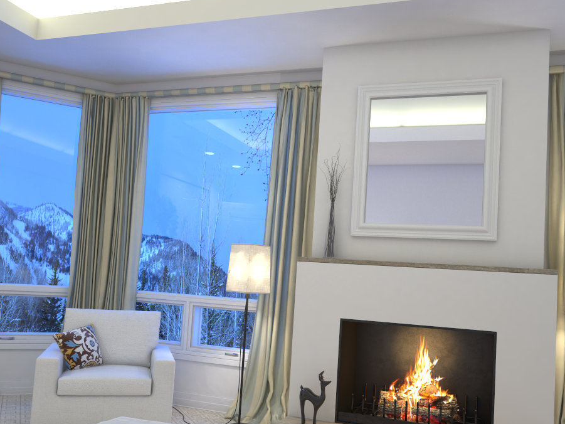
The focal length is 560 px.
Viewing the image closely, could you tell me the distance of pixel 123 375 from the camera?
10.9ft

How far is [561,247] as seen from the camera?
129 inches

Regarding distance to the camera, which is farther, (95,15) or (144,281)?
(144,281)

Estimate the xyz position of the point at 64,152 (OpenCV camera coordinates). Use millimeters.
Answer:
(-1753, -475, 4499)

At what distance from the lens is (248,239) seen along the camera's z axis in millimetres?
4163

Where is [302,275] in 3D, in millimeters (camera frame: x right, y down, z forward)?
(123, 387, 3396)

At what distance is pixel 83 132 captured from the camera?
4.48m

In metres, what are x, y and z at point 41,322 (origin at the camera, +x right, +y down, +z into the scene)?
(-1.86, 0.85, 4.27)

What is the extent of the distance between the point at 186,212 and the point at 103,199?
0.71 m

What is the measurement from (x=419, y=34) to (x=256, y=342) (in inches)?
89.6

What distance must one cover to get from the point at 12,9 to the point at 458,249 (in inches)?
125

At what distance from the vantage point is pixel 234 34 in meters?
3.54

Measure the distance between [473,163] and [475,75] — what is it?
53 centimetres

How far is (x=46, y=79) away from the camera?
14.2 feet

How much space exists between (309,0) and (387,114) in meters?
0.81

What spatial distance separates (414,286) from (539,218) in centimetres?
78

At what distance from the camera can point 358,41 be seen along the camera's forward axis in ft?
11.6

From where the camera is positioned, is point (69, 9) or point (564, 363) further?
point (69, 9)

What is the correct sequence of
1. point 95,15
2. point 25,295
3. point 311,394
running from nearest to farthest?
1. point 311,394
2. point 95,15
3. point 25,295

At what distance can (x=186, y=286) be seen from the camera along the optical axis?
4.29 meters

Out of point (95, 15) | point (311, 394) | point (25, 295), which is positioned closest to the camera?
point (311, 394)

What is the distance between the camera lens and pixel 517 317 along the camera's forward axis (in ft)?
9.70

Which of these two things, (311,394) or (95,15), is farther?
(95,15)
